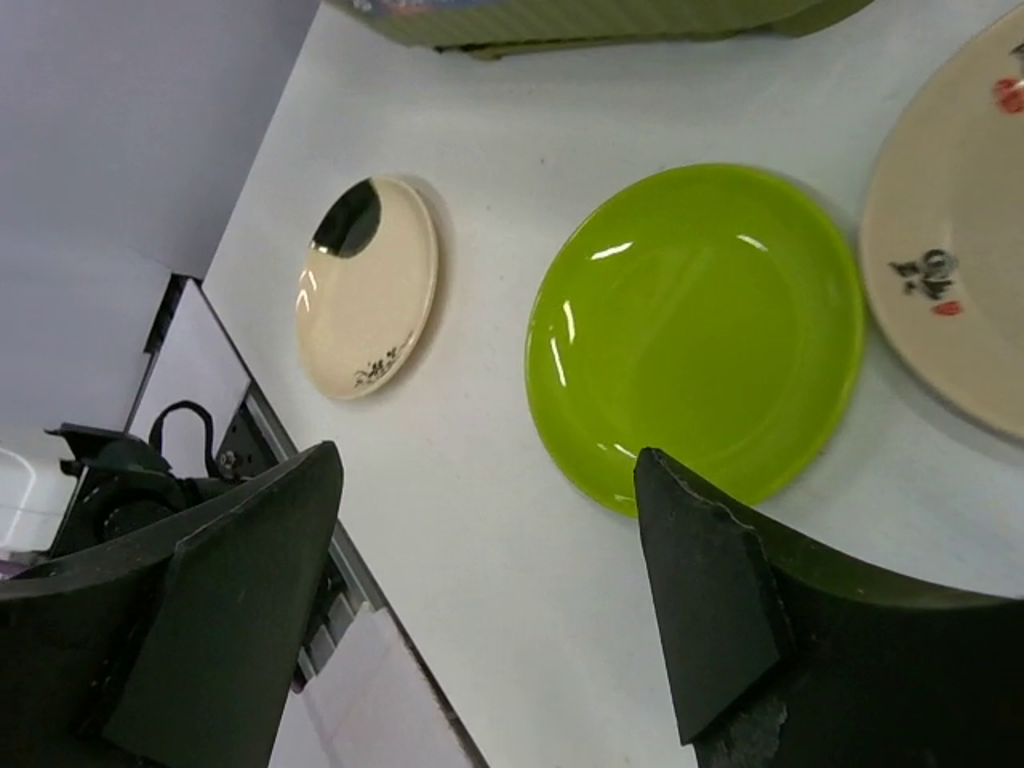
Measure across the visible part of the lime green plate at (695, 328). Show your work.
Physical span ≈ 15.0 cm
Edge pixels: (525, 356), (865, 319)
Span in the image = sqrt((865 - 525)^2 + (356 - 319)^2) = 342 px
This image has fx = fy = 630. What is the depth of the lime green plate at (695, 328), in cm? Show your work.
Depth = focal length * physical span / span in the image = 630 * 15.0 / 342 = 27.6 cm
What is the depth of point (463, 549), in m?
0.348
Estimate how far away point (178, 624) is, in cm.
7.8
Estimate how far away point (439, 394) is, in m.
0.378
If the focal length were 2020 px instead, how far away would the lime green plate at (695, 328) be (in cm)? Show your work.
Depth = focal length * physical span / span in the image = 2020 * 15.0 / 342 = 88.6 cm
